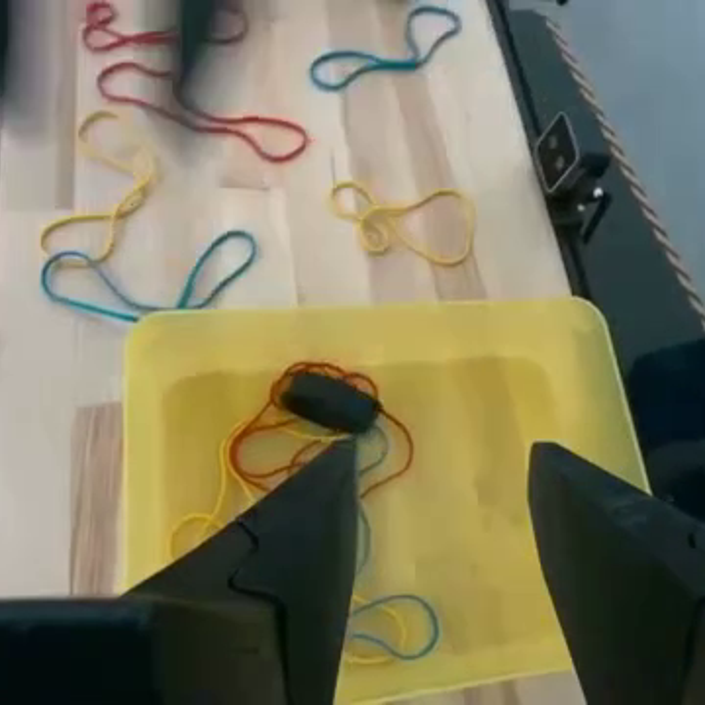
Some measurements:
### In the left-right direction, how far is the yellow translucent bin seen at (494, 371) from the fingers? Roughly is fine. Don't use digits.
right: six centimetres

